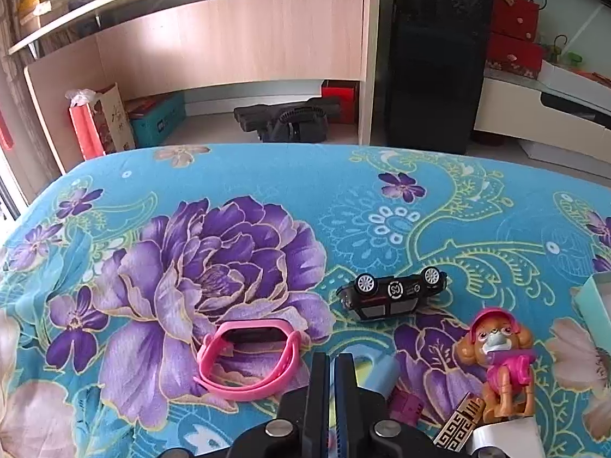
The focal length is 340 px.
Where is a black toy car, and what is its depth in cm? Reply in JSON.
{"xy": [376, 299], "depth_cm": 20.0}
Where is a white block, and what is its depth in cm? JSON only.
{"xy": [518, 437], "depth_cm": 14.2}
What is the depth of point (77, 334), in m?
0.20
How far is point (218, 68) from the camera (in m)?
1.15
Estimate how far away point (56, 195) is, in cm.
32.9
